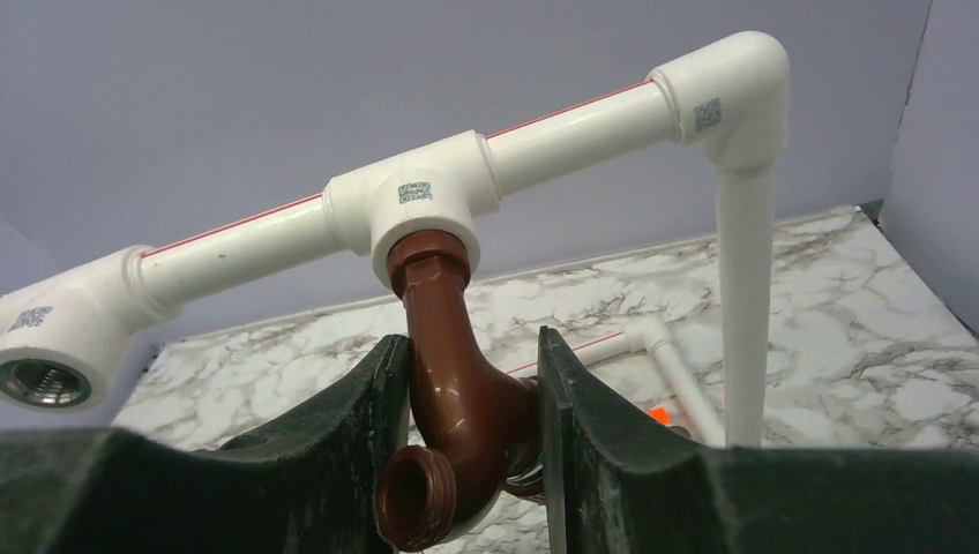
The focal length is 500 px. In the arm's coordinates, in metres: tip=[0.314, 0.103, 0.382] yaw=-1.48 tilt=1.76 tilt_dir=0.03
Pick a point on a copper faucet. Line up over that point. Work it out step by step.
Copper faucet: at (456, 382)
Where the gripper would land: (474, 343)
Gap right in the image ≈ -0.002 m
Gap up in the image ≈ -0.022 m
Image right, in the arm's axes = (cos(yaw), sin(yaw)) = (cos(-1.48), sin(-1.48)) = (0.091, -0.996)
Image up, in the arm's axes = (-sin(yaw), cos(yaw)) = (0.996, 0.091)
Move = gap right × image right + gap up × image up = -0.002 × (0.091, -0.996) + (-0.022) × (0.996, 0.091) = (-0.022, 0.000) m
New position = tip + move = (0.314, 0.103) + (-0.022, 0.000) = (0.292, 0.103) m
Distance to move = √((-0.022)² + 0.000²) = 0.022 m
Lined up to begin with (within 0.02 m)? 0.022 ≥ 0.02, so no
